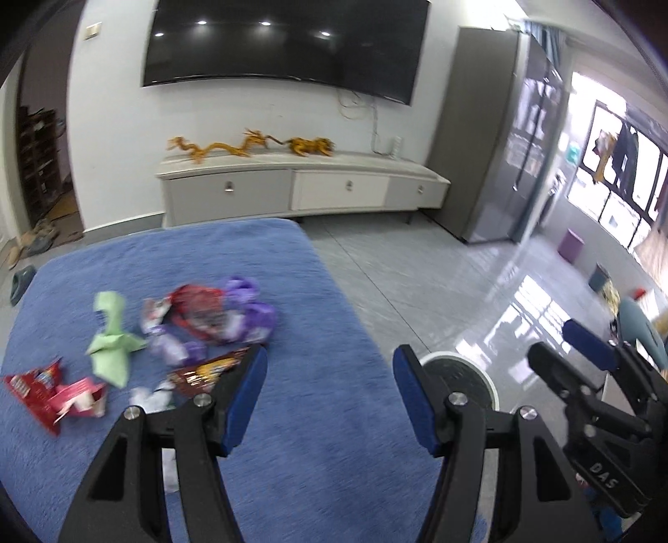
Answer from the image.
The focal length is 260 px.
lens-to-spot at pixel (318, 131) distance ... 1.3 m
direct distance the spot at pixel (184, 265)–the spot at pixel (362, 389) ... 0.3 m
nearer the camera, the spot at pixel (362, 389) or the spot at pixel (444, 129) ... The spot at pixel (362, 389)
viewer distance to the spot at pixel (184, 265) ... 0.3 m
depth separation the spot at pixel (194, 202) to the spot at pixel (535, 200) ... 0.8 m
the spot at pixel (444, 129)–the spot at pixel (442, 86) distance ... 0.4 m
